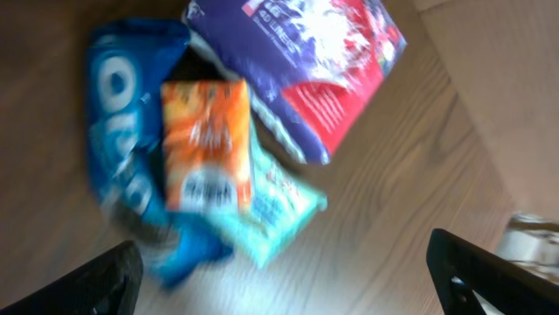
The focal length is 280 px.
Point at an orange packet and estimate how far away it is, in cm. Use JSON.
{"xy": [206, 105], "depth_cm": 16.3}
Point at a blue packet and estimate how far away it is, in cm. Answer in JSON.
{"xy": [136, 49], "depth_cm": 16.1}
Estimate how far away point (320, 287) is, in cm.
28.8
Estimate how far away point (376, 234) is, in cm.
31.8
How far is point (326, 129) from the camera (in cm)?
20.1
